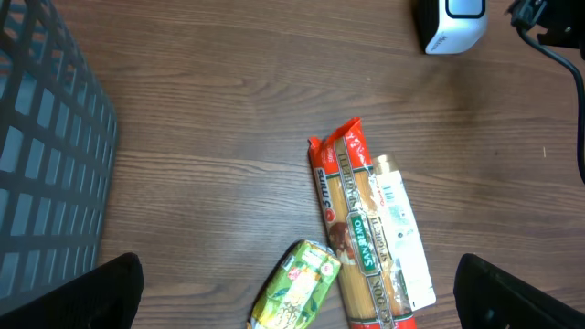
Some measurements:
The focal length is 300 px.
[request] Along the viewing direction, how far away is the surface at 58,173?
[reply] 228 millimetres
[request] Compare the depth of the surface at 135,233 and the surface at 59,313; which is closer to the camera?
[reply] The surface at 59,313
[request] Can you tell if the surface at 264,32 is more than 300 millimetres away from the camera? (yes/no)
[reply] Yes
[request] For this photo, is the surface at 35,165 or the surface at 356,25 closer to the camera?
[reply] The surface at 35,165
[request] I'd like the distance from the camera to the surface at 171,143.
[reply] 401 millimetres
